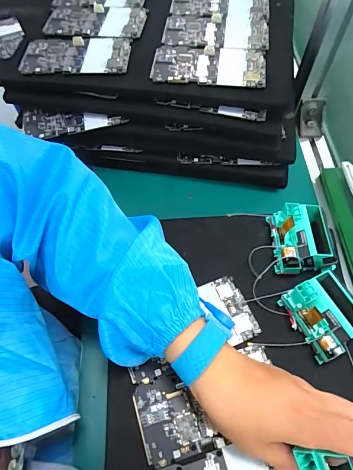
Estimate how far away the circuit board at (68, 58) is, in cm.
41.3
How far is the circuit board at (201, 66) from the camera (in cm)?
39.5
